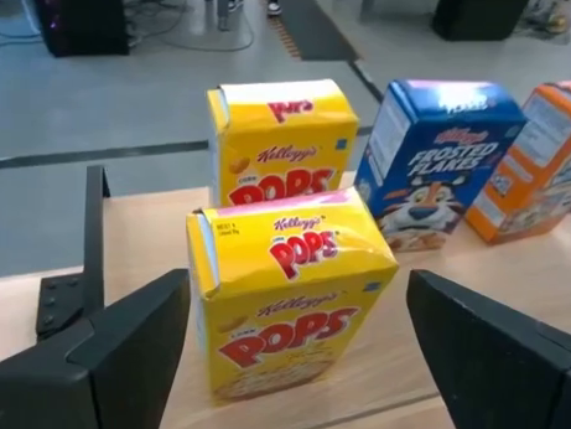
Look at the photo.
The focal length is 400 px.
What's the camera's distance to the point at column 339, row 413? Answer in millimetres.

~225 millimetres.

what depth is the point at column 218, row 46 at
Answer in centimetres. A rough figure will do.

~272 centimetres.

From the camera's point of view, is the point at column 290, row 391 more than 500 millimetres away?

No.

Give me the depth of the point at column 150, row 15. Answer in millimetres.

~2933 millimetres.

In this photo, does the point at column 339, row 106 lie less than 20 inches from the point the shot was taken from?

Yes.

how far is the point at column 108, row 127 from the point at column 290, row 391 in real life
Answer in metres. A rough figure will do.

~2.03 metres.

